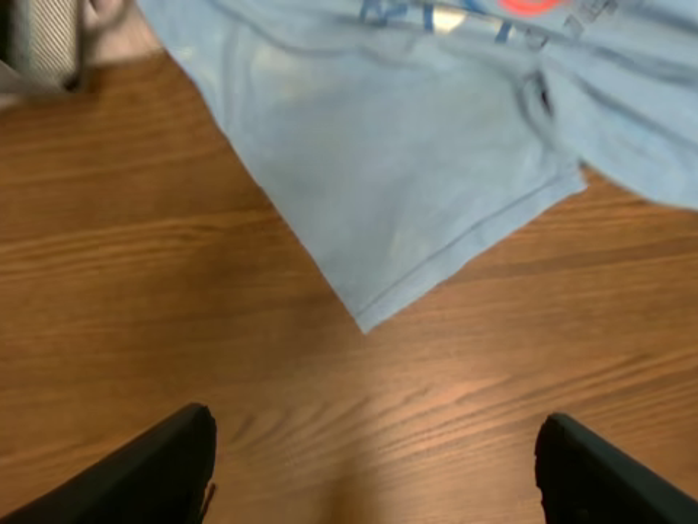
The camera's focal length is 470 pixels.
Please tell me the depth of the spot at <90, 144> as seen from the camera.
33.9 centimetres
Looking at this photo, what's the depth of the spot at <697, 258>?
35.1 centimetres
Give the depth of the spot at <338, 88> relative to the camera.
32.8 centimetres
What distance is the spot at <642, 283> from the camera at?
35.6 centimetres
Say whether the spot at <455, 318> is located less than 60 centimetres from the camera that shot this. Answer yes or no.
yes
From this vantage point, how far off is the spot at <454, 237>?
34.9 centimetres
